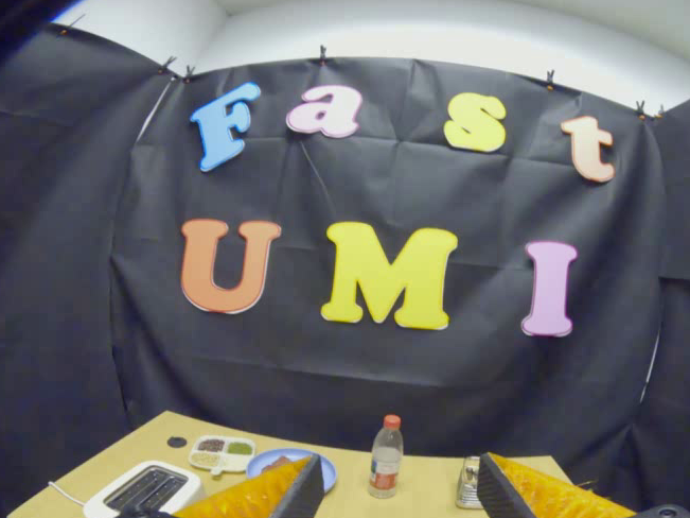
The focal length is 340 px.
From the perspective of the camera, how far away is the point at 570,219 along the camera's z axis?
857mm

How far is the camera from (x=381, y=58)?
1028 mm

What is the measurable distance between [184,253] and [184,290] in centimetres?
13.0

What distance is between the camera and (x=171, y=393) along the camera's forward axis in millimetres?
942

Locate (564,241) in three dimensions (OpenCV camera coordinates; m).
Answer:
(0.629, -0.083, 0.850)

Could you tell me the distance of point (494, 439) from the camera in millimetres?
822

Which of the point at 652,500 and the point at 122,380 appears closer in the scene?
the point at 652,500

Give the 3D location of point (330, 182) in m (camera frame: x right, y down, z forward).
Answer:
(-0.050, -0.261, 0.990)

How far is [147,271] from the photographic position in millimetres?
981

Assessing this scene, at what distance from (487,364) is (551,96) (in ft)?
3.608

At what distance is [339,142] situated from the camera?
1.001 m

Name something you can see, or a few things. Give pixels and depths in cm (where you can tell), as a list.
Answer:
- small metal container [469, 484]
- red cap [391, 421]: 56.2 cm
- blue plate [328, 475]

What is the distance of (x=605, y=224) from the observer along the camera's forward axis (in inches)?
31.96

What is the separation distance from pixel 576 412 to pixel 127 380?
150.3cm

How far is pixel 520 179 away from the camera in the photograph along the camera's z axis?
912 millimetres

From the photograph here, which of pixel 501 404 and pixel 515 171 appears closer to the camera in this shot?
pixel 501 404

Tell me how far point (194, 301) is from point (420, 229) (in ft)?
2.346
